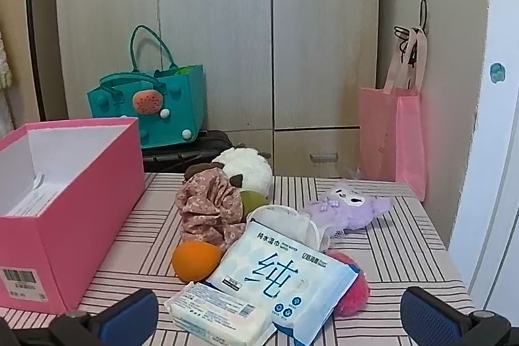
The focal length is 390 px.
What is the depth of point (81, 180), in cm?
34.9
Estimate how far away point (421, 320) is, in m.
0.110
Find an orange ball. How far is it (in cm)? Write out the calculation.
Location: (194, 262)
Edges: (171, 261), (220, 261)
Apparent size = 220 - 171 = 49 px
Real size ~ 4.9 cm
Depth = focal length * real size / apparent size = 390 * 4.9 / 49 = 39.0 cm
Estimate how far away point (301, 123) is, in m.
1.300
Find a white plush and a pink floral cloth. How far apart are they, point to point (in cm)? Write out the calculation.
White plush: pixel (240, 160), depth ~ 50.0 cm
Pink floral cloth: pixel (208, 203), depth ~ 42.3 cm
Gap across the image ~ 6.2 cm
Depth gap = 50.0 - 42.3 = 7.7 cm
Total distance = sqrt(gap across the image**2 + depth gap**2) = sqrt(6.2**2 + 7.7**2) = 9.9 cm
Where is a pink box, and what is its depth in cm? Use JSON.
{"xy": [22, 200], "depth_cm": 51.8}
